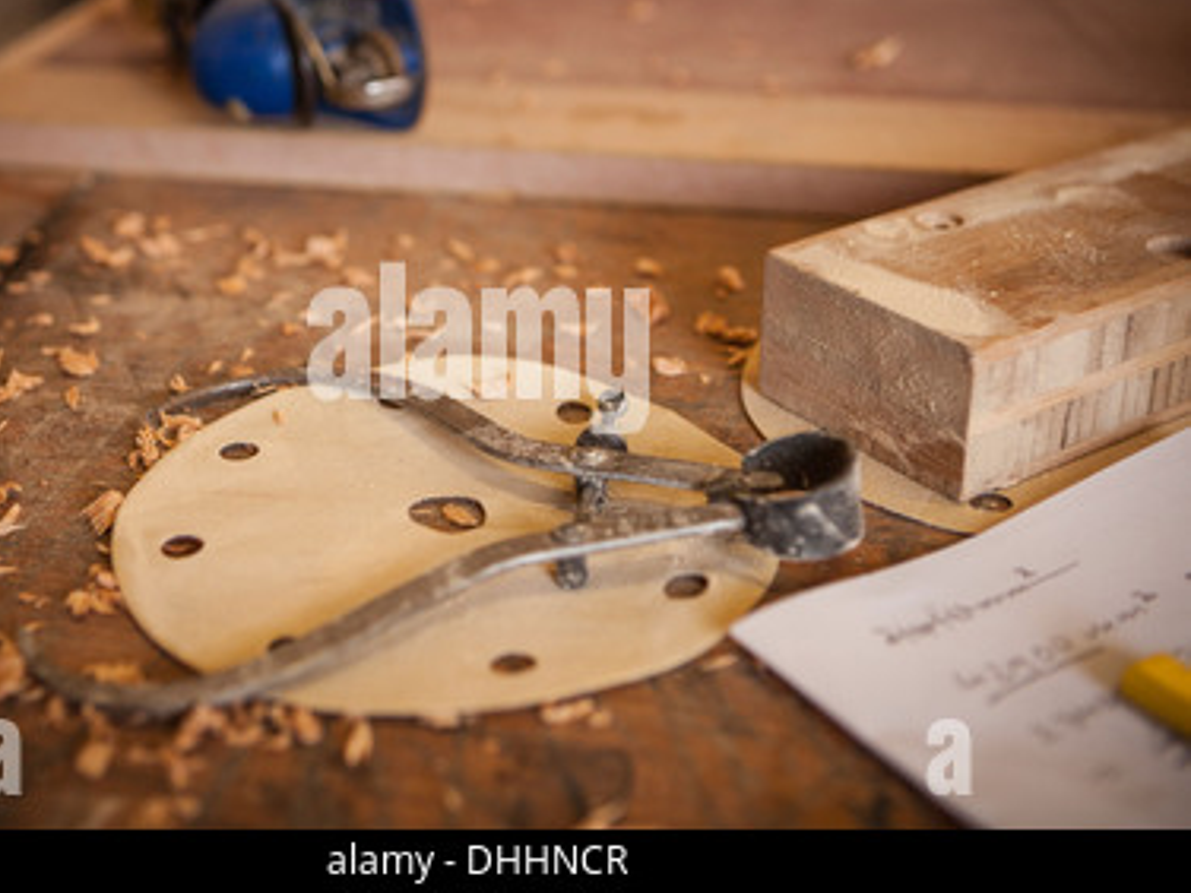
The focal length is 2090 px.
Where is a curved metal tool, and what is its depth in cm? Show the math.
Location: (736, 505)
Edge pixels: (26, 657), (850, 454)
Apparent span = √((850 - 26)² + (657 - 454)²) = 849 px
True span ≈ 20.3 cm
Distance = focal length × true span / apparent span = 2090 × 20.3 / 849 = 50.0 cm
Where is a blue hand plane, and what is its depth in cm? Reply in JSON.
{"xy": [289, 30], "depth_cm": 70.4}
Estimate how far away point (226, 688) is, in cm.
47.2
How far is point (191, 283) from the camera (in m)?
0.656
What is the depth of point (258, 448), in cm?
56.0
